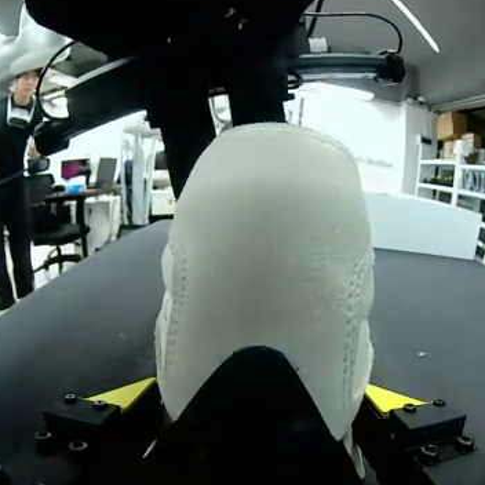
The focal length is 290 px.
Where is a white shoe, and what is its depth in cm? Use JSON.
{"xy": [269, 256], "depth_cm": 7.2}
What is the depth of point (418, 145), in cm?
413.6
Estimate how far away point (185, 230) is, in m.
0.077
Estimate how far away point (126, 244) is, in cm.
41.6
